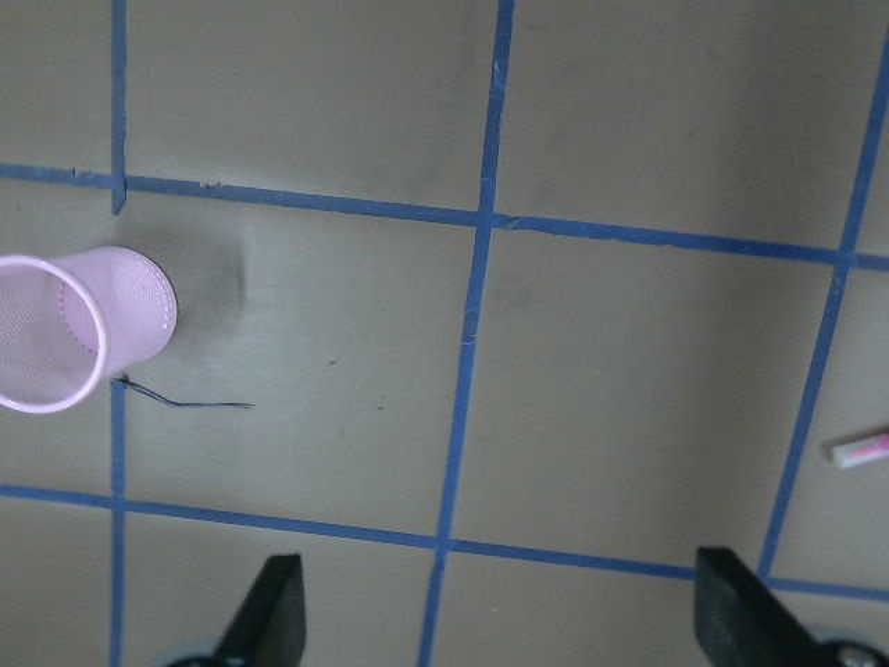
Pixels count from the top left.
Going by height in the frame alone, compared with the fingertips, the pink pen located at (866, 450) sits higher.
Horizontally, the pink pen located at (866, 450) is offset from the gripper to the right.
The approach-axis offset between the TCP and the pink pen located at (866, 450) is 29 centimeters.
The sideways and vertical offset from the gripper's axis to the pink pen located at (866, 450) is 28 centimeters right and 6 centimeters down.
